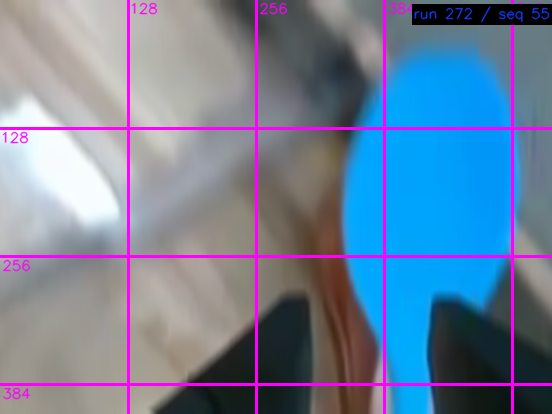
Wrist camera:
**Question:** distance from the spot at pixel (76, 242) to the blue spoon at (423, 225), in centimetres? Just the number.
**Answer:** 13.1

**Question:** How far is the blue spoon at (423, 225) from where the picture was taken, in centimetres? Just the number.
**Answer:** 20.1

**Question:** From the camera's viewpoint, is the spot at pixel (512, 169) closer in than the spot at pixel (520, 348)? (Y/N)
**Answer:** N

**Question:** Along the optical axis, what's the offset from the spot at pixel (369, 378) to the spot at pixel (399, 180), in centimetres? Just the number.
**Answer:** -8.7

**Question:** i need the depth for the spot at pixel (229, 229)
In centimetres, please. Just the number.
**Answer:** 27.8

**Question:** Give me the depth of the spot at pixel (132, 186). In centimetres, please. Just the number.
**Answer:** 27.0

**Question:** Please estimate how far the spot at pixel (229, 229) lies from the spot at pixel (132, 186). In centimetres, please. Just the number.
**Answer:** 4.1

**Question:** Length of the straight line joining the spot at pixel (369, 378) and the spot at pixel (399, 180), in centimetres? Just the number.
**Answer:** 11.6

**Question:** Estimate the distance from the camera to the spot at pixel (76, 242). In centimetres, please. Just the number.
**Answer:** 26.1

